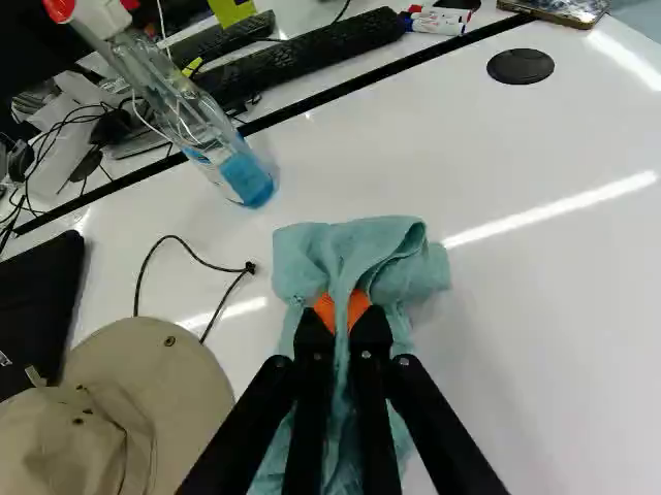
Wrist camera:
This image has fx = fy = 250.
The range from the camera to pixel (127, 97) is 507 mm.
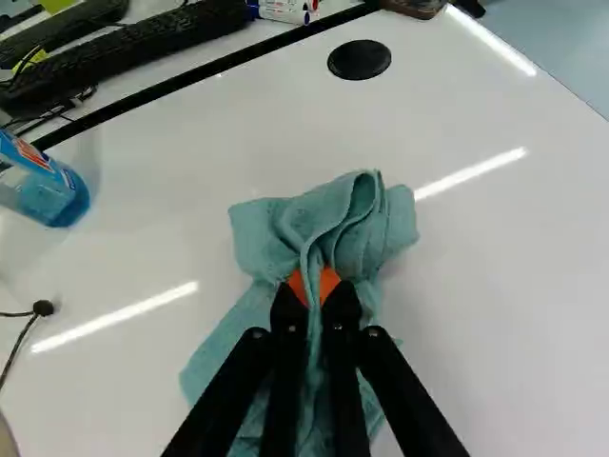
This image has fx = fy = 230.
The range from the camera to pixel (225, 174) is 276 mm.
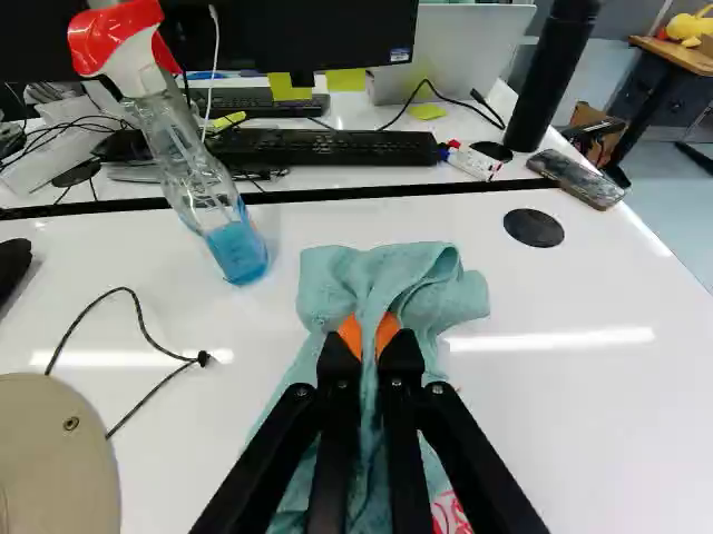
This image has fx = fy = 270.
The range from the camera to pixel (579, 446) is 241 mm.
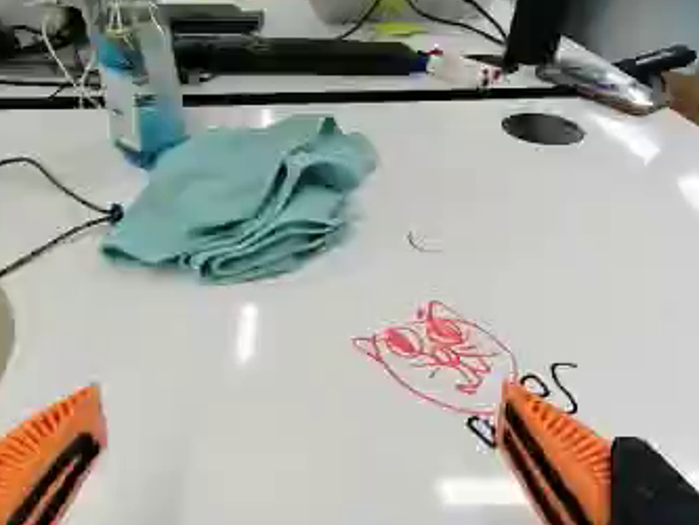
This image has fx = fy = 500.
The range from the camera to pixel (498, 70) is 736 mm.
